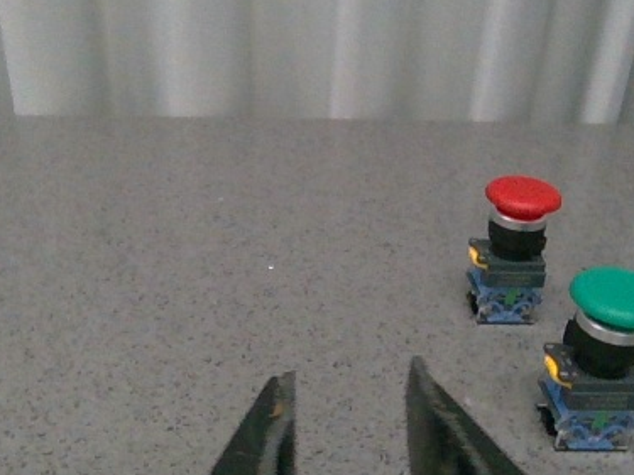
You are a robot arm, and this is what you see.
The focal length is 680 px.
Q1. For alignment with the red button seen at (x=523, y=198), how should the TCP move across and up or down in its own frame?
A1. Right 11.8 cm, down 8.2 cm.

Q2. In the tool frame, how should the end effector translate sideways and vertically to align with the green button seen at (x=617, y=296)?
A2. Right 12.9 cm, down 8.4 cm.

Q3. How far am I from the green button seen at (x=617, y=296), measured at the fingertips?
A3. Roughly 21.3 cm.

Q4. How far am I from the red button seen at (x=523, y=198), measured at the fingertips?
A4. Roughly 27.5 cm.

